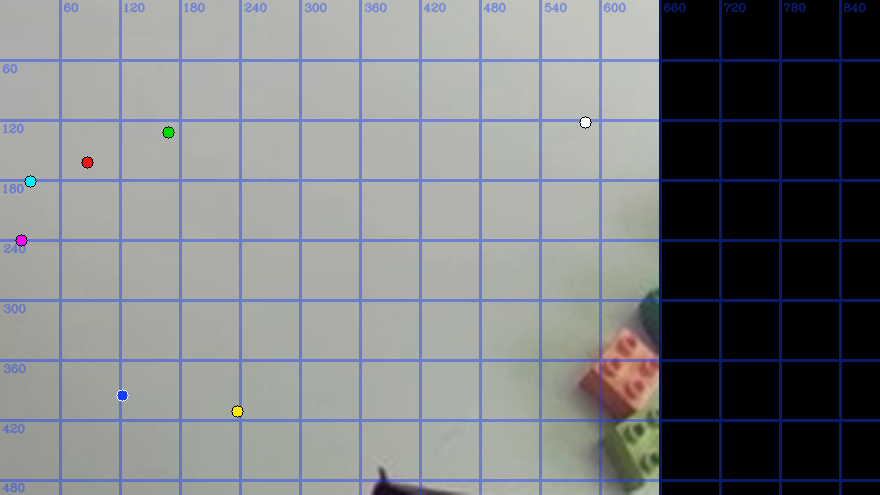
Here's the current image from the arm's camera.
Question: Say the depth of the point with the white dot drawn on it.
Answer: 17.7 in

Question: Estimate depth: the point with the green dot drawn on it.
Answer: 16.6 in

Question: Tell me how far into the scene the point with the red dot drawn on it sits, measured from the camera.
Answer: 16.1 in

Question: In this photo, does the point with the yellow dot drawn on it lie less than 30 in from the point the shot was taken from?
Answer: yes

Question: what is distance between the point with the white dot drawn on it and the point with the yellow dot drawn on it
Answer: 11.1 in

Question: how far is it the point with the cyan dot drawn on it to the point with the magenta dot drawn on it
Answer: 1.6 in

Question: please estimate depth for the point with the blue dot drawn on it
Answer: 13.2 in

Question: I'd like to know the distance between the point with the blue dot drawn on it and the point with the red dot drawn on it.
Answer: 5.8 in

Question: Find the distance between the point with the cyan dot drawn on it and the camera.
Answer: 15.7 in

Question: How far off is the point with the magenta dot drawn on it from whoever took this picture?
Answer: 14.8 in

